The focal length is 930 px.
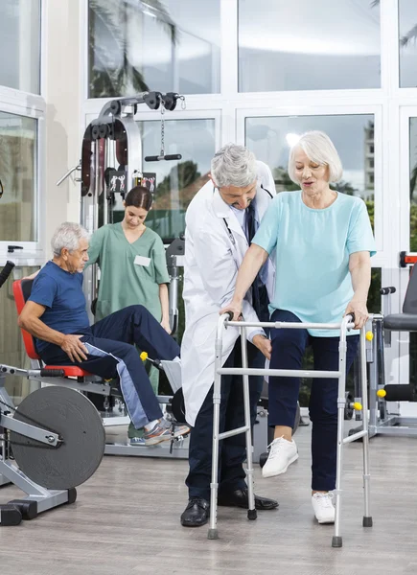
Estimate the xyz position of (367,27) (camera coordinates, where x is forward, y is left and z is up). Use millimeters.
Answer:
(6594, -1123, 1836)

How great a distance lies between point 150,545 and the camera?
10.5ft

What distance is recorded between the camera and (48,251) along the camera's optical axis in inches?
273

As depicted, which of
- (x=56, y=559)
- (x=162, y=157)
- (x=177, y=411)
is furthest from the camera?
(x=162, y=157)

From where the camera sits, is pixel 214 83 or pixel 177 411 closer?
pixel 177 411

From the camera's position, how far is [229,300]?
349 cm

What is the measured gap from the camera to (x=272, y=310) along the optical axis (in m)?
3.46

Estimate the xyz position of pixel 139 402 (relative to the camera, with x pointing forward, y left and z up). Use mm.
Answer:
(4715, 348, -583)

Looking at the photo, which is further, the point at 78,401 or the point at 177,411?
the point at 177,411

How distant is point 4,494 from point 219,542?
4.09ft

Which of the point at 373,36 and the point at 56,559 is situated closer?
the point at 56,559

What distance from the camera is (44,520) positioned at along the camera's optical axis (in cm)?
358

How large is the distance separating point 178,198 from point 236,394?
347 centimetres

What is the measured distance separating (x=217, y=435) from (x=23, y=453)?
931 millimetres

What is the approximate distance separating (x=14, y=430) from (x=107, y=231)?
2059 mm

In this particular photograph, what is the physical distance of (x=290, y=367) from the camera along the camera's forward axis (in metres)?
3.32

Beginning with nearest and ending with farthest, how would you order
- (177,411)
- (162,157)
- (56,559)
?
(56,559)
(177,411)
(162,157)

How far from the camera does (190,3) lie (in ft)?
22.8

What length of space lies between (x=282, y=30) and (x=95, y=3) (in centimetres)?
148

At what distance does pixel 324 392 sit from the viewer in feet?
11.2

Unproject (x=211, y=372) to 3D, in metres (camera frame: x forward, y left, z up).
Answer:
(3.47, -0.01, -0.31)

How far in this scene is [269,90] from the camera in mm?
6820

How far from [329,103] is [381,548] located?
416 cm
